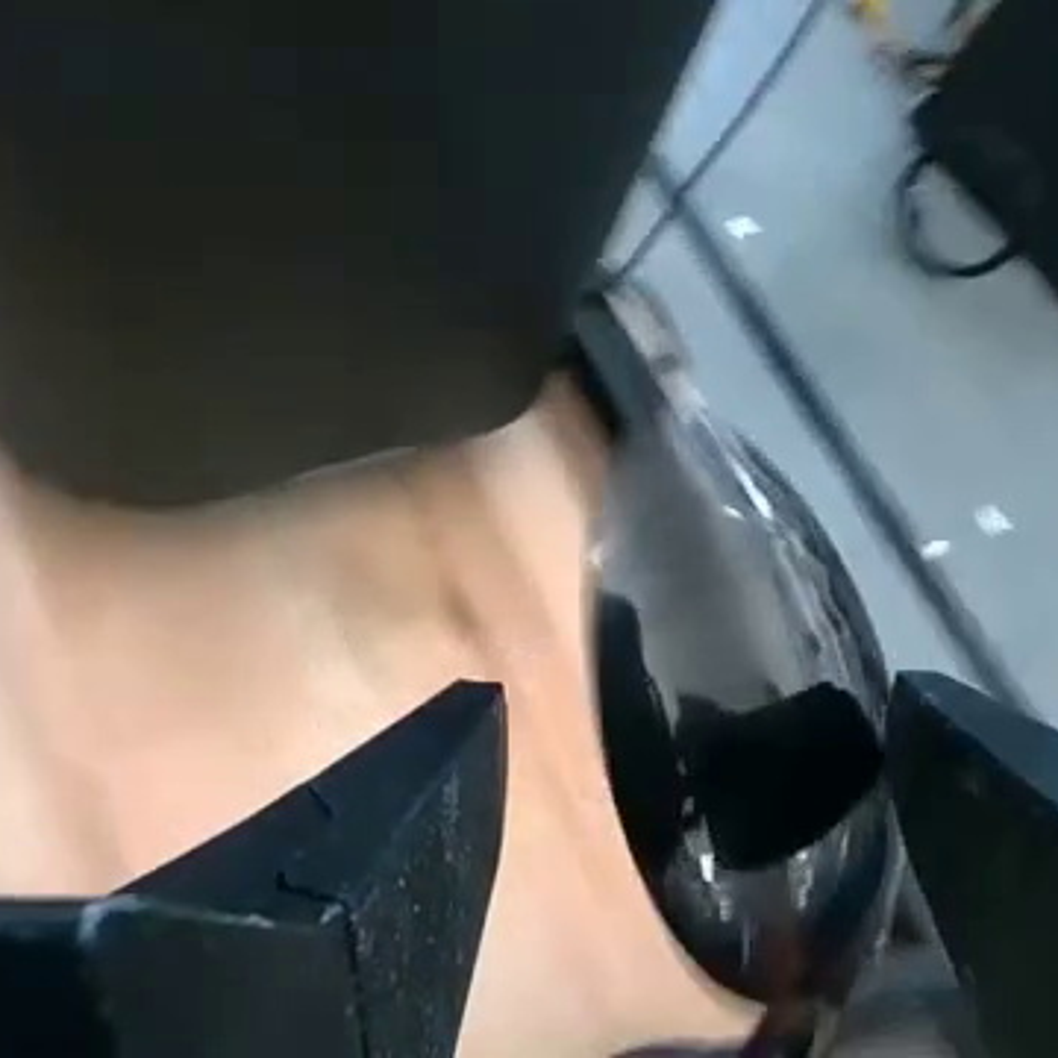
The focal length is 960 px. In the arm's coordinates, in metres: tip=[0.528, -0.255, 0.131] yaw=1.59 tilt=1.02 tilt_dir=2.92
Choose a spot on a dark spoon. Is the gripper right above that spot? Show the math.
Dark spoon: at (736, 733)
Where the gripper would land: (708, 698)
Offset right in the image: about 0.001 m
Offset up in the image: about -0.005 m
Image right, in the arm's axes = (cos(yaw), sin(yaw)) = (cos(1.59), sin(1.59)) = (-0.019, 1.000)
Image up, in the arm's axes = (-sin(yaw), cos(yaw)) = (-1.000, -0.019)
Move = offset right * image right + offset up * image up = 0.001 * (-0.019, 1.000) + (-0.005) * (-1.000, -0.019) = (0.005, 0.001) m
Goal = tip + move = (0.528, -0.255) + (0.005, 0.001) = (0.533, -0.254) m
Length of the move = sqrt(0.005^2 + 0.001^2) = 0.005 m
Lined up (within 0.02 m)? 0.005 < 0.02, so yes
